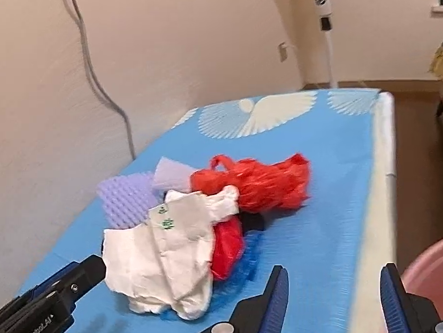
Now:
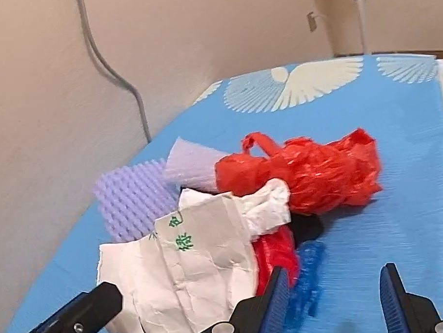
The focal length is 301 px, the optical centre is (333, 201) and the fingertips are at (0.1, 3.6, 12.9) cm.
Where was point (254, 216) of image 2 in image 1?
[214, 208]
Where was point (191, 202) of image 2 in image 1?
[174, 198]
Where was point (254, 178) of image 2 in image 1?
[216, 186]
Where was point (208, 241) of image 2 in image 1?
[184, 223]
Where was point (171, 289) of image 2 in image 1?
[156, 260]
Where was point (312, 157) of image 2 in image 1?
[255, 172]
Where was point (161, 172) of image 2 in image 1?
[149, 181]
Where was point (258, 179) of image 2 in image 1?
[219, 186]
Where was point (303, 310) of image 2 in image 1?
[244, 274]
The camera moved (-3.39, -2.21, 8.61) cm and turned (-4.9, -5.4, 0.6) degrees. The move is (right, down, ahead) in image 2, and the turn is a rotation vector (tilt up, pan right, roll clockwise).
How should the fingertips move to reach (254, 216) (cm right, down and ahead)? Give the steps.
In image 1: (214, 208)
Lens distortion: small
Without the rotation = (214, 208) rotated by (4.9, 5.4, -0.6) degrees = (246, 183)
Shift in y = 183 - 216 = -33 px
Pixels from centre = 183 - 201 = -18 px
Depth = (focal length * move down - pixels from centre * move ahead) / shift = (301 * (-2.21) - (-18) * 8.61) / (-33) = (-665.21 - (-154.98)) / (-33) = -510.23 / (-33) = 15.5 cm
Right of the camera = (x - centre x) * depth / focal length = (254 - 333) * 15.5 / 301 = -4.1 cm
Down from the camera = (y - centre y) * depth / focal length = (216 - 201) * 15.5 / 301 = 0.8 cm
Offset = (right, down, depth) - fingertips = (-4.1, 0.8, 15.5) - (0.1, 3.6, 12.9) = (-4.2, -2.8, 2.6) cm
Is that point where the fingertips would close? no
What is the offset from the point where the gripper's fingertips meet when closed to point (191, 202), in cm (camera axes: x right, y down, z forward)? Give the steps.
In image 1: (174, 198)
Lens distortion: large, but it has little effect on this depth
Without the rotation = (174, 198) rotated by (4.9, 5.4, -0.6) degrees = (208, 174)
Shift in y = 174 - 202 = -28 px
Pixels from centre = 174 - 201 = -27 px
Depth = (focal length * move down - pixels from centre * move ahead) / shift = (301 * (-2.21) - (-27) * 8.61) / (-28) = (-665.21 - (-232.47)) / (-28) = -432.74 / (-28) = 15.5 cm
Right of the camera: about -7.9 cm
Down from the camera: about 0.1 cm
Offset = (right, down, depth) - fingertips = (-7.9, 0.1, 15.5) - (0.1, 3.6, 12.9) = (-8.0, -3.5, 2.6) cm
Is that point where the fingertips would close? no
